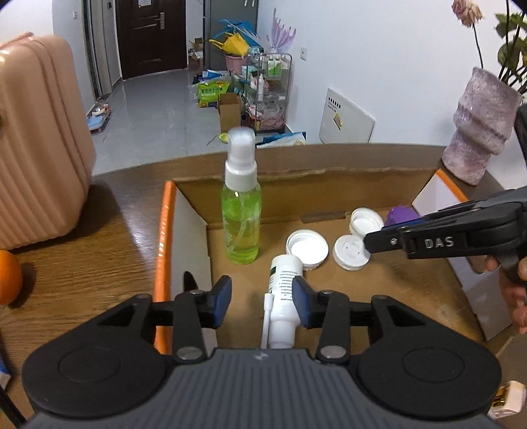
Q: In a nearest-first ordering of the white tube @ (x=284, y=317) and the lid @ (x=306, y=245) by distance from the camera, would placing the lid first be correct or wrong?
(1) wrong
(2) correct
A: 1
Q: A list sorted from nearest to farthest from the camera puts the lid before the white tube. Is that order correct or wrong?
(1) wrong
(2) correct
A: 1
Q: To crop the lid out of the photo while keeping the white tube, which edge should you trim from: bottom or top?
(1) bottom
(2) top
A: 2
